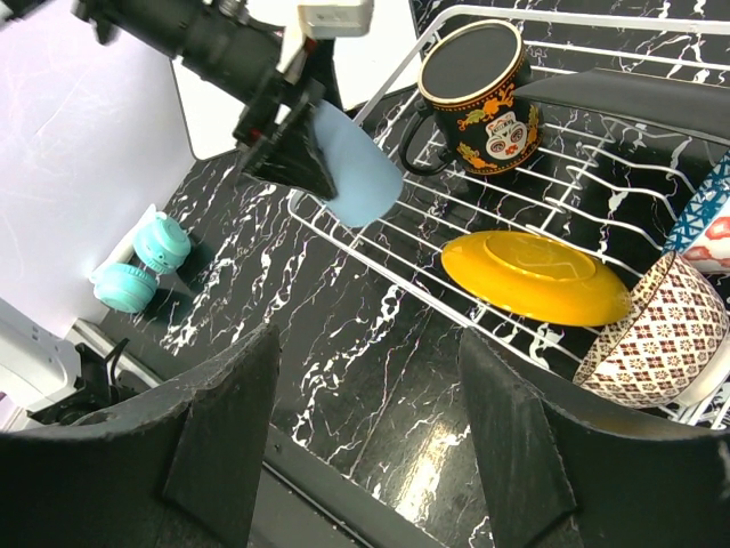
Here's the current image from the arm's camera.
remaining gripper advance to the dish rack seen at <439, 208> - 32.4 cm
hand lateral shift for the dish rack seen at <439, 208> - 8.6 cm right
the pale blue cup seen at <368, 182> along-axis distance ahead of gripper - 24.4 cm
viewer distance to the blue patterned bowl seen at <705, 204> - 36.3 cm
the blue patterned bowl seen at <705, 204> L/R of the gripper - right
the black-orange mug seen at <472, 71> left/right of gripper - right
